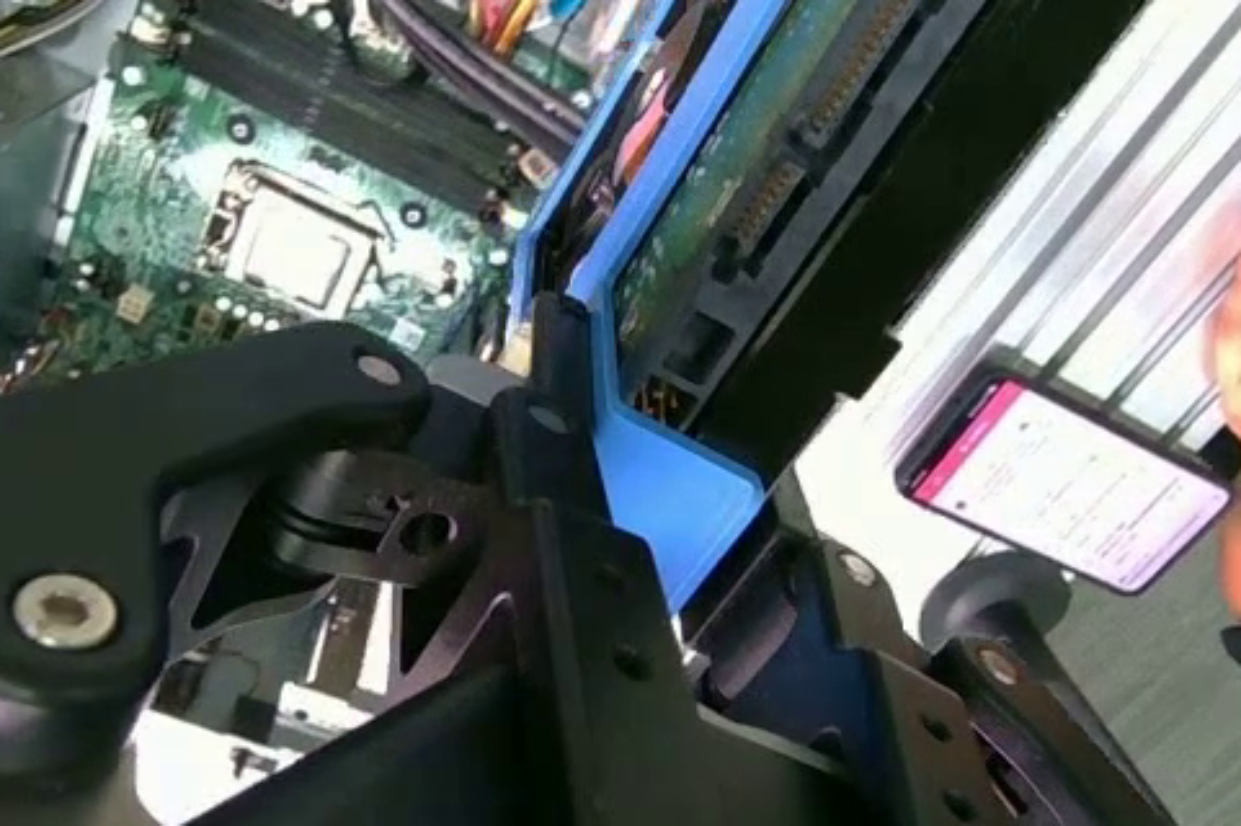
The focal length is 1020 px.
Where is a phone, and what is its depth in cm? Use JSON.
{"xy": [1017, 463], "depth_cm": 49.2}
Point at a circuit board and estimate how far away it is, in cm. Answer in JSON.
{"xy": [225, 223], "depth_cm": 41.7}
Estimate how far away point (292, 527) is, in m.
0.105
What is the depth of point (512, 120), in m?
0.336
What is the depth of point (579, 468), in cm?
11.5
